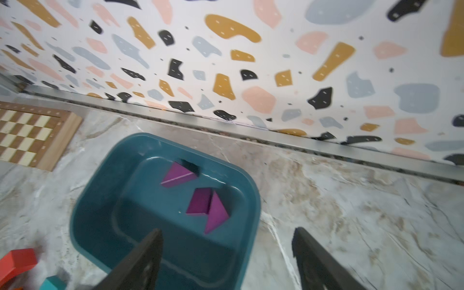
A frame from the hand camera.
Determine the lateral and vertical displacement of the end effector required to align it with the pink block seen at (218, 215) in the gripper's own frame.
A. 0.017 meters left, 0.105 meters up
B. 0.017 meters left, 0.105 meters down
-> B
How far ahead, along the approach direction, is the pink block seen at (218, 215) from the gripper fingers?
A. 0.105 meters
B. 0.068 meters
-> A
